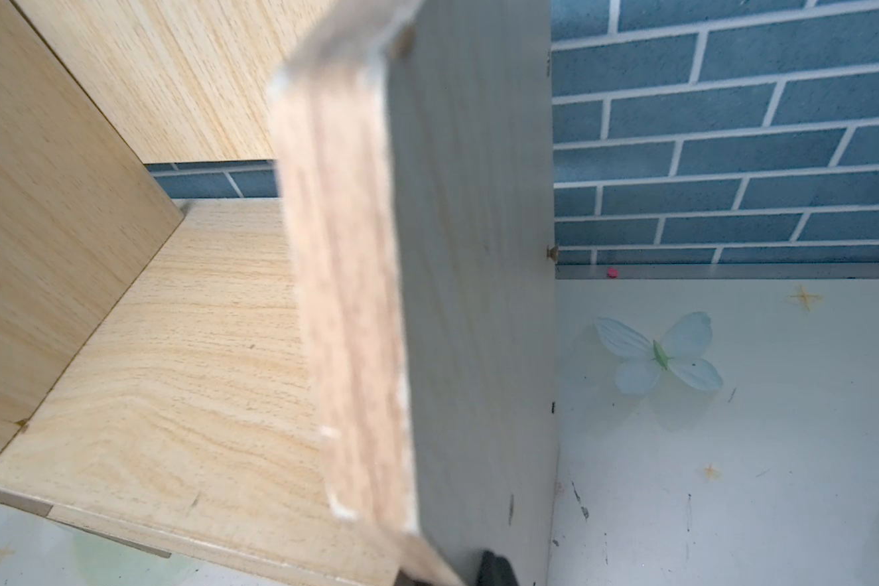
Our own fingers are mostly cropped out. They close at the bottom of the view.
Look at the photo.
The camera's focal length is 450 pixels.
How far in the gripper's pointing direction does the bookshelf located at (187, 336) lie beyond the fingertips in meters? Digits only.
0.110
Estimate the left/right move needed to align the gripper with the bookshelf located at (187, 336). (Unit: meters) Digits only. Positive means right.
-0.114
